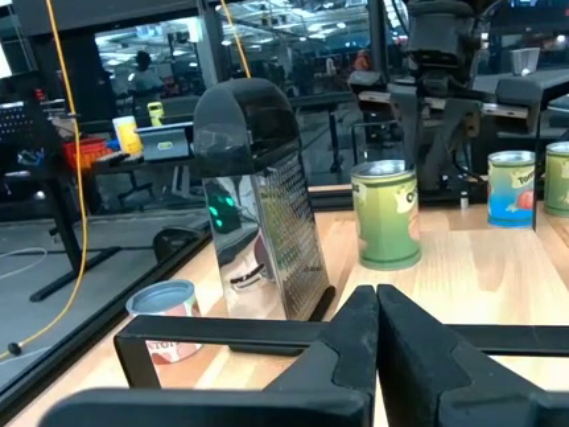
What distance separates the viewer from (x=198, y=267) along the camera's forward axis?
63.2cm

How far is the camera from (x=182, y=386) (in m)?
0.383

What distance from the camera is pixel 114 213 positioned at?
4.219m

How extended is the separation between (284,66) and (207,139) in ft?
11.929

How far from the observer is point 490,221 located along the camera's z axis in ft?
1.987

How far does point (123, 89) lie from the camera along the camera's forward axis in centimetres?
383.8

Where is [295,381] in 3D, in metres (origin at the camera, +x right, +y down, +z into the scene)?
(0.002, 0.024, 0.060)

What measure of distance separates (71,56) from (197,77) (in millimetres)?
1007

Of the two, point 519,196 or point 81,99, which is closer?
point 519,196

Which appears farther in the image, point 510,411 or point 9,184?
point 9,184

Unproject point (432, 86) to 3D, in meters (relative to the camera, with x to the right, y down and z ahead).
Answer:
(0.145, -0.124, 0.409)

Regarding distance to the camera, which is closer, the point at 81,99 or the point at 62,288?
the point at 62,288

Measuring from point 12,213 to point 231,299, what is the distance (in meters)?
4.572

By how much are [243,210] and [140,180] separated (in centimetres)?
384.2

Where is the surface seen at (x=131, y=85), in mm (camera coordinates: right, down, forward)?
(-1287, -1086, 3823)

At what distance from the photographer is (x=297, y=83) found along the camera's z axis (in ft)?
12.487

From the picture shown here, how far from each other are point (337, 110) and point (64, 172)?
2262 mm

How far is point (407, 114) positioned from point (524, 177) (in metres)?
0.257

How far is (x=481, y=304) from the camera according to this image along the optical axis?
343mm

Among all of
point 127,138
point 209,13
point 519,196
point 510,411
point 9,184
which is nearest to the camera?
point 510,411

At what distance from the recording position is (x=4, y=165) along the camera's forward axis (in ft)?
7.952

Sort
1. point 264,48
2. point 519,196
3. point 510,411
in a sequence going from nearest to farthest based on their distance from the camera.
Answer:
point 510,411
point 519,196
point 264,48

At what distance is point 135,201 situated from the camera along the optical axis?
4.090m
